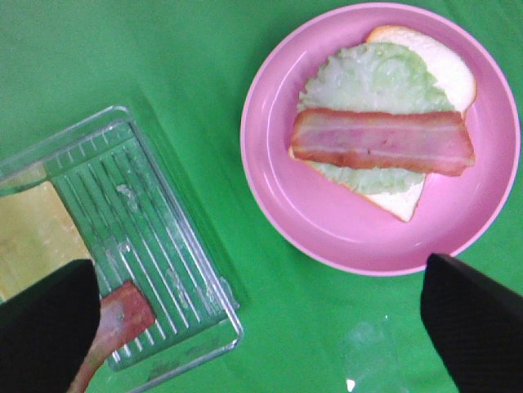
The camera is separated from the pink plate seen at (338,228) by 13.0 inches.
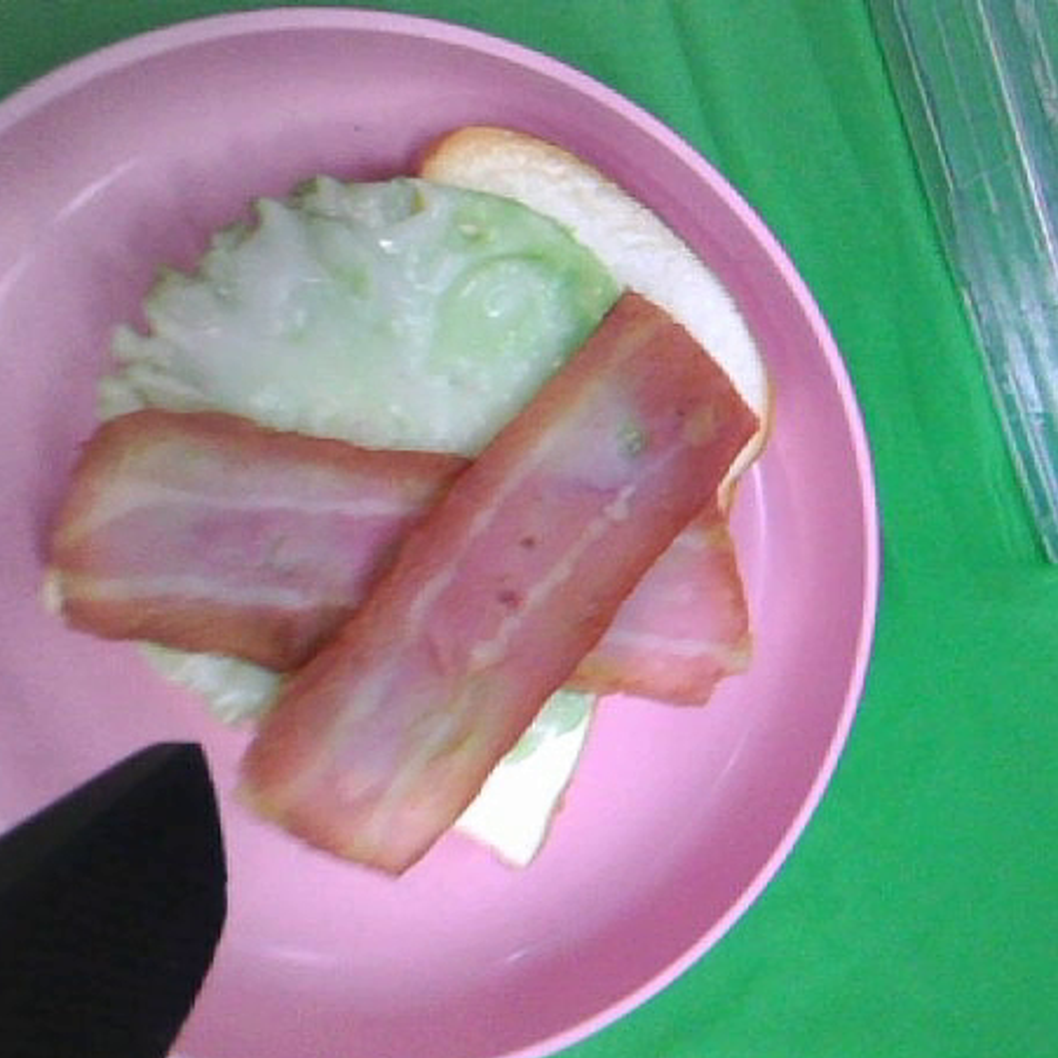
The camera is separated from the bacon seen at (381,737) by 8.7 inches.
